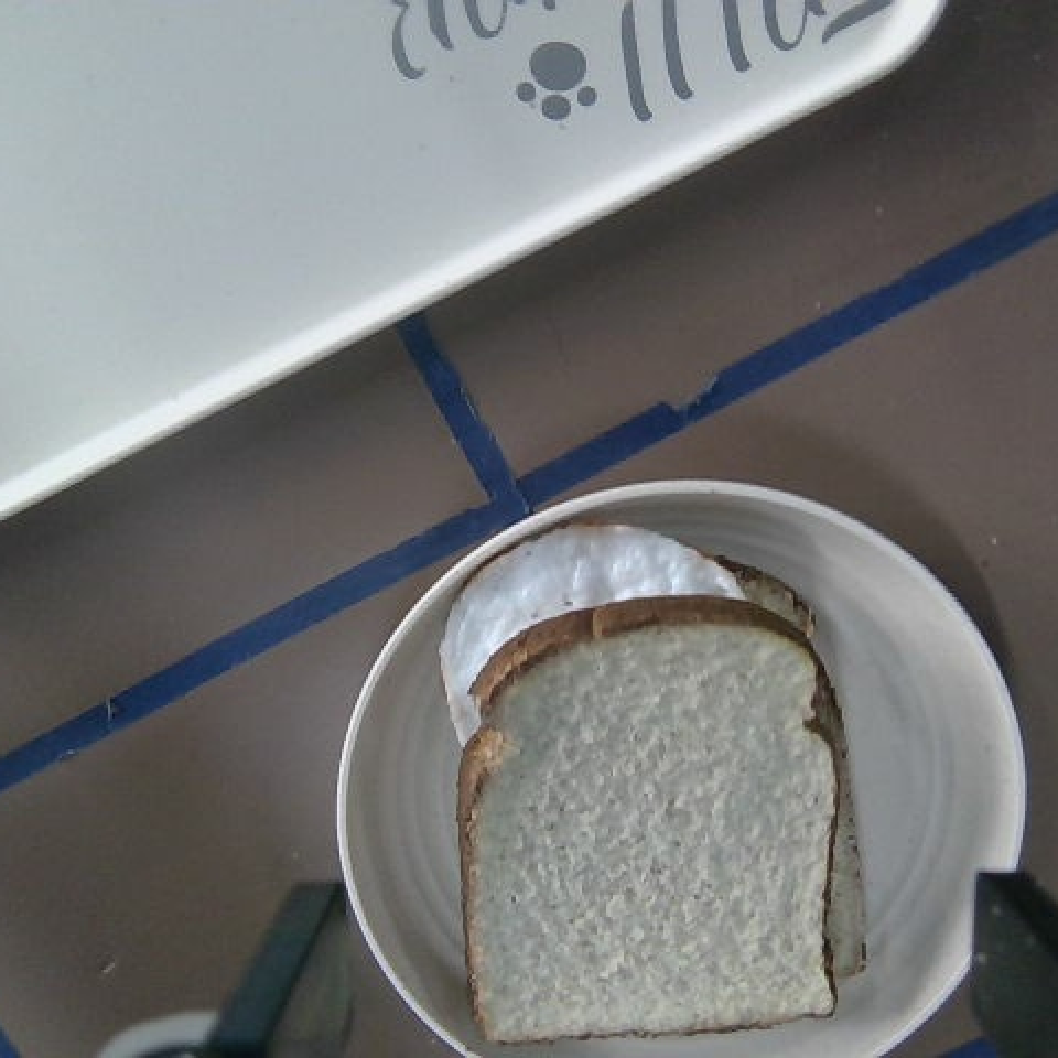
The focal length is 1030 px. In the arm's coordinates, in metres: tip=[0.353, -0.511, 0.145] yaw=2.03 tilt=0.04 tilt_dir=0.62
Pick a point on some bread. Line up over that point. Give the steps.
Bread: pixel (649, 799)
Going straight down, the gripper lands at: (622, 695)
Gap right in the image ≈ 0.008 m
Gap up in the image ≈ -0.032 m
Image right, in the arm's axes = (cos(yaw), sin(yaw)) = (cos(2.03), sin(2.03)) = (-0.443, 0.896)
Image up, in the arm's axes = (-sin(yaw), cos(yaw)) = (-0.896, -0.443)
Move = gap right * image right + gap up * image up = 0.008 * (-0.443, 0.896) + (-0.032) * (-0.896, -0.443) = (0.025, 0.021) m
Goal = tip + move = (0.353, -0.511) + (0.025, 0.021) = (0.378, -0.490) m
Length of the move = sqrt(0.025^2 + 0.021^2) = 0.033 m
Already lined up (within 0.02 m)? 0.033 >= 0.02, so no
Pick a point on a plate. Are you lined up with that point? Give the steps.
Plate: pixel (933, 728)
Going straight down, the gripper lands at: (622, 695)
Gap right in the image ≈ 0.093 m
Gap up in the image ≈ -0.024 m
Image right, in the arm's axes = (cos(yaw), sin(yaw)) = (cos(2.03), sin(2.03)) = (-0.443, 0.896)
Image up, in the arm's axes = (-sin(yaw), cos(yaw)) = (-0.896, -0.443)
Move = gap right * image right + gap up * image up = 0.093 * (-0.443, 0.896) + (-0.024) * (-0.896, -0.443) = (-0.020, 0.094) m
Goal = tip + move = (0.353, -0.511) + (-0.020, 0.094) = (0.333, -0.417) m
Length of the move = sqrt((-0.020)^2 + 0.094^2) = 0.096 m
Lined up (within 0.02 m)? 0.096 >= 0.02, so no
